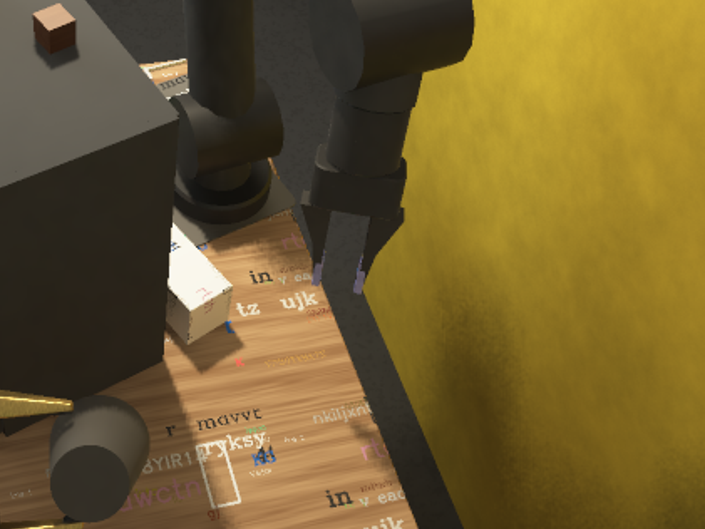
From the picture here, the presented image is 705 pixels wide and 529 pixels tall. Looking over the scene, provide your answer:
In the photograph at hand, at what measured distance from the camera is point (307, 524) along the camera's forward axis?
1.12 m

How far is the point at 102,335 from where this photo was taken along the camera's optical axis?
3.558 ft

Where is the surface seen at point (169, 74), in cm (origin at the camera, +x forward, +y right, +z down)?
(148.8, -25.3, -26.5)

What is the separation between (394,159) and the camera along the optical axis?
101.9 centimetres

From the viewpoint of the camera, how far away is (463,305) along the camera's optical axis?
1.69 m

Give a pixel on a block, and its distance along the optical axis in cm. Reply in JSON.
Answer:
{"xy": [54, 29], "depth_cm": 91.4}

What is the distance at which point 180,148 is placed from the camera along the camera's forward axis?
1282 millimetres

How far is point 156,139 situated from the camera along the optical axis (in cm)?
91.0

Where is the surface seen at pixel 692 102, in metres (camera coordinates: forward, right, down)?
(1.116, 0.332, -0.160)

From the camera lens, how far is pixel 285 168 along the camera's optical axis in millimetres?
2268

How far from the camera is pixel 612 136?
4.110 feet

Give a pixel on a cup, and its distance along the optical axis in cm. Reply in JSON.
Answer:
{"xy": [96, 457], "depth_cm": 82.9}
